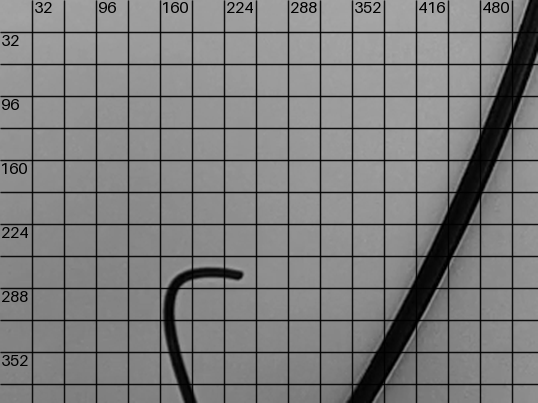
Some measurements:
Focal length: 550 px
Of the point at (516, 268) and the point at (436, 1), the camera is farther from the point at (516, 268).
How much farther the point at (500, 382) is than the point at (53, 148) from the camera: 34 cm.
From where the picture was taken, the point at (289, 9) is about 50 cm away.
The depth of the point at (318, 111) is 58 cm.
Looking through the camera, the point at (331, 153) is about 62 cm away.
